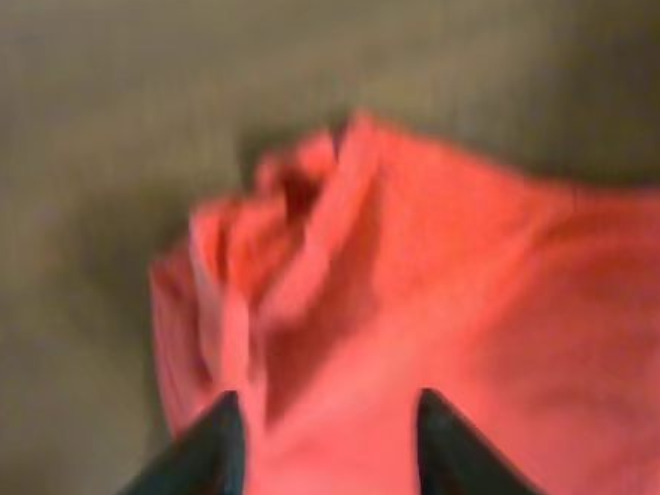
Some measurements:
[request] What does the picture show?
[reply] A blurry close-up shows a crumpled coral-red cloth on a brownish surface, with two dark gripper tips at the bottom edge.
[request] Estimate how far from the lens point (211,91) is. A rough figure will do. Answer in a sentence.
[reply] The depth of point (211,91) is 0.24 m.
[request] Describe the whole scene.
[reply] A coral-red piece of fabric lies bunched and folded on a dull brownish surface, filling much of the middle and right of the view. Two dark gripper fingertips reach in from the bottom edge. The whole image is quite blurry.
[request] Checking: how far is point (66,97) from my camera right now? A rough figure will do. Answer in a sentence.
[reply] Point (66,97) appears at a camera distance of 0.23 m.
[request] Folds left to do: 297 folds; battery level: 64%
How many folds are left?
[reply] 297 folds
[request] Depth reading at the T-shirt at (527,317)? A rough figure will do. Answer in a sentence.
[reply] The T-shirt at (527,317) is at a depth of 0.26 m.
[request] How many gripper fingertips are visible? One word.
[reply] Two
